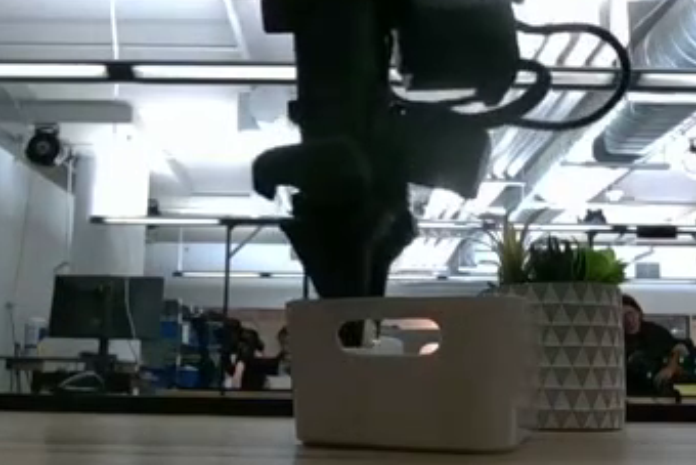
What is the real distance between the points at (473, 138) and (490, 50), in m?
0.07
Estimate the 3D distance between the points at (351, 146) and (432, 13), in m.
0.14
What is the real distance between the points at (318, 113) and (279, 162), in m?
0.08
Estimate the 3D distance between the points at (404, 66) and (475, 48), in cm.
4.4
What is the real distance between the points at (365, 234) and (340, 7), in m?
0.14
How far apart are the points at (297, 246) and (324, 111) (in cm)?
8.1
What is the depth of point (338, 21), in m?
0.38
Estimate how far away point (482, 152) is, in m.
0.37
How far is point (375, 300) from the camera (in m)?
0.42
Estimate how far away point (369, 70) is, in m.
0.39
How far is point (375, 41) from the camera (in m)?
0.39
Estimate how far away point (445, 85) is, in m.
0.41
